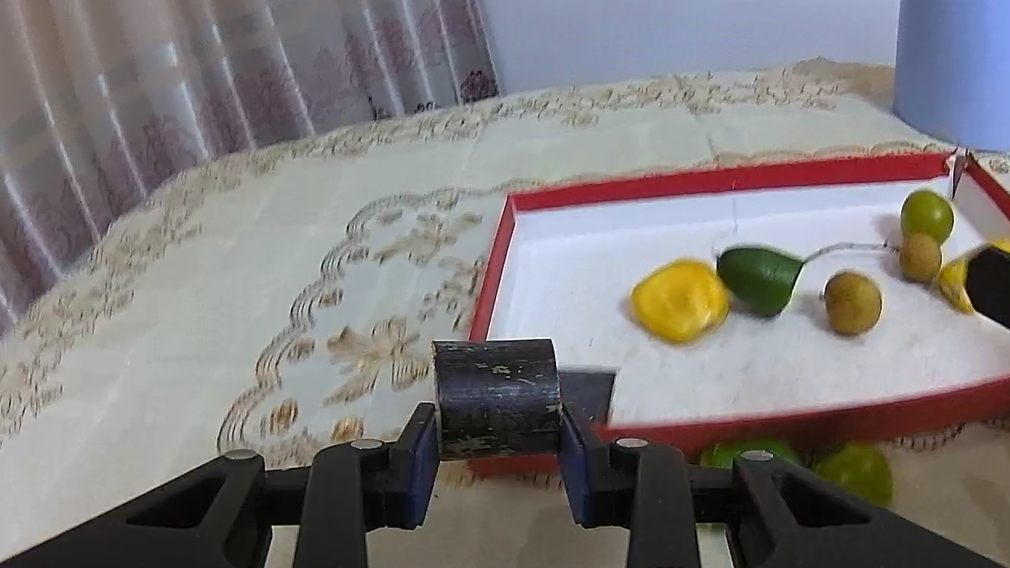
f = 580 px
Operator: How wide do my fingers need to spread to hold the yellow fruit seen at column 679, row 300?
Options: 2.5 centimetres | 4.4 centimetres
Robot: 4.4 centimetres
Operator: Between the green fruit wedge seen at column 761, row 276 and the stem, which is nearer the lens?
Options: the stem | the green fruit wedge
Robot: the green fruit wedge
